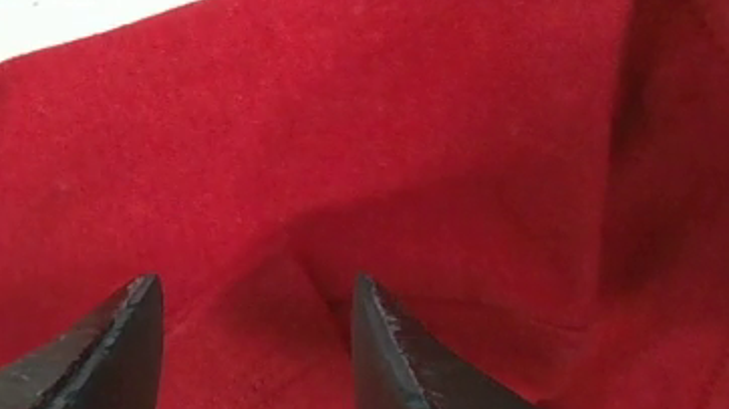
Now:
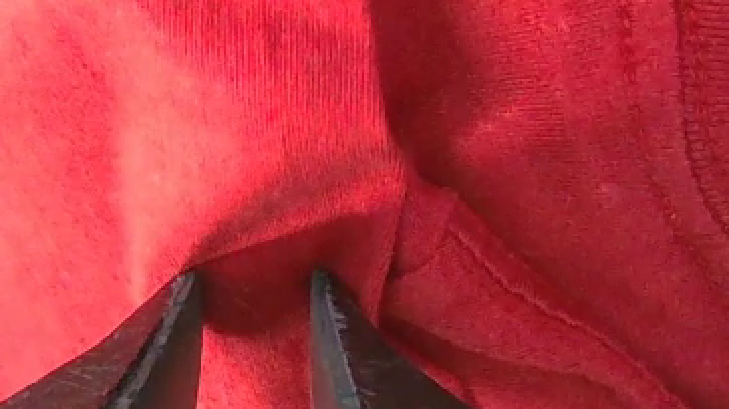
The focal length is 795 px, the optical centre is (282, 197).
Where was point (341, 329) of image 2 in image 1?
on the gripper
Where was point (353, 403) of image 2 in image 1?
on the gripper
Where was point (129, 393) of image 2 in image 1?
on the gripper
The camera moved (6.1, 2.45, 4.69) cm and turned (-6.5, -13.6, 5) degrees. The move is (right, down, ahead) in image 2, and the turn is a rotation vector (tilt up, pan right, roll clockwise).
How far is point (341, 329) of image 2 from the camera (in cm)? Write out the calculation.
In image 1: it moves with the camera, so can't triangulate
Depth ≈ 11.4 cm
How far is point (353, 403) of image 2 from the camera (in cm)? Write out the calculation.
In image 1: it moves with the camera, so can't triangulate
Depth ≈ 8.9 cm
